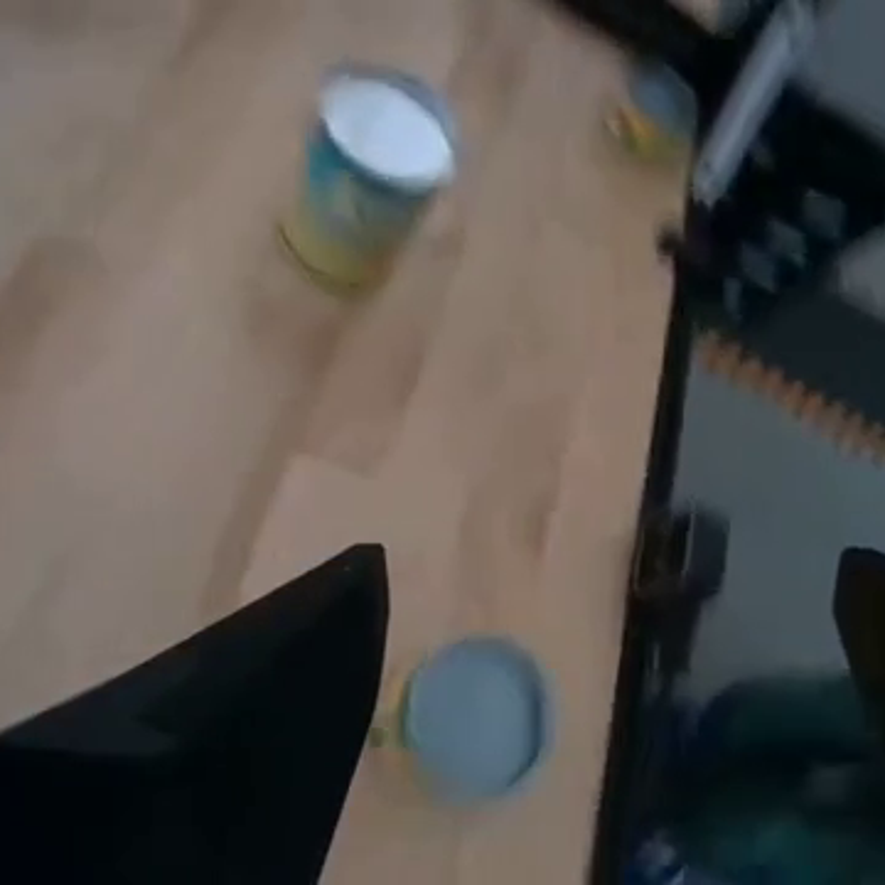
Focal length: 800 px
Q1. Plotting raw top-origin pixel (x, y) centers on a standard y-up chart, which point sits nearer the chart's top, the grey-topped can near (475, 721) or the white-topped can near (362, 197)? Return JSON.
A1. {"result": "the grey-topped can"}

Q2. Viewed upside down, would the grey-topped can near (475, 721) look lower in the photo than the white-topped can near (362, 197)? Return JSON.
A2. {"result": "no"}

